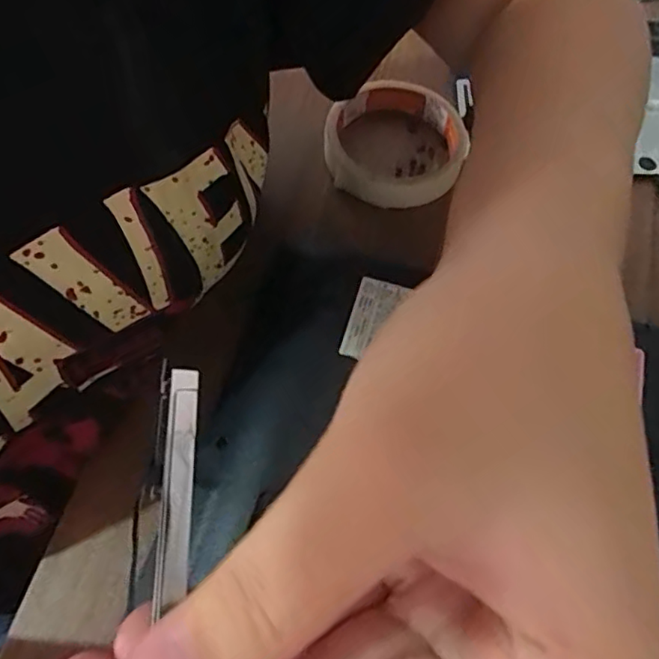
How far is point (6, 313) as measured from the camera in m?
0.199

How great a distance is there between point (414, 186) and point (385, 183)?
0.018 m

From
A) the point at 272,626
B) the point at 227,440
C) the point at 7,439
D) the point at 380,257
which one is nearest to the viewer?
the point at 272,626

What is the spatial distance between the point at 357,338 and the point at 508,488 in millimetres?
198

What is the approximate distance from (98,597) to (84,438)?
7.2cm

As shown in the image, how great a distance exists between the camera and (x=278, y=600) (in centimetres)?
8.6

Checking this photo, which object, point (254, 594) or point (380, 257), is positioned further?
point (380, 257)

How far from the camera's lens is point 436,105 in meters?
0.383

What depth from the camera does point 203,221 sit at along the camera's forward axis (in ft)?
0.745

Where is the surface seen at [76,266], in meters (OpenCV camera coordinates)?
(-0.089, -0.022, 0.207)

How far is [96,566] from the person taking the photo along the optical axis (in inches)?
10.52

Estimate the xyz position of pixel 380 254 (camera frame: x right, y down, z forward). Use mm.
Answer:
(30, -44, 348)

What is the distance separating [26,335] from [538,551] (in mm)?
185

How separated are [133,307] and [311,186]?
175 millimetres

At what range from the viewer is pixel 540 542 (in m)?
0.089

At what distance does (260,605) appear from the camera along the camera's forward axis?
8.6cm

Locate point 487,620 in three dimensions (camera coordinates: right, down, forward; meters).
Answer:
(0.026, 0.048, 0.097)

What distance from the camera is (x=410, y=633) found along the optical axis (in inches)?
4.33

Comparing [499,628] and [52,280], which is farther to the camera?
[52,280]

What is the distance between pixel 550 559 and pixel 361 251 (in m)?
0.276

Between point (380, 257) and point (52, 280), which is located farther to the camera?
point (380, 257)

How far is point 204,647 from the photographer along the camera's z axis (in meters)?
0.087

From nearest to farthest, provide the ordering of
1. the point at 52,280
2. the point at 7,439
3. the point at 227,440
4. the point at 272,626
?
the point at 272,626 → the point at 52,280 → the point at 7,439 → the point at 227,440
